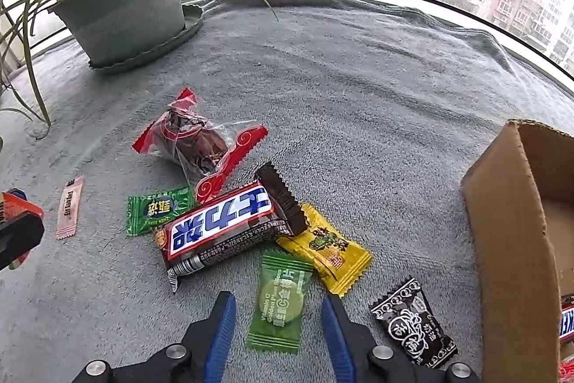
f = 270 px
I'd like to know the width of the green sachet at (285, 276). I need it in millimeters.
22

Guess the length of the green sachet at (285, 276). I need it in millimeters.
47

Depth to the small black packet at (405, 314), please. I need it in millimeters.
115

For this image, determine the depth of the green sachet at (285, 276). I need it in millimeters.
129

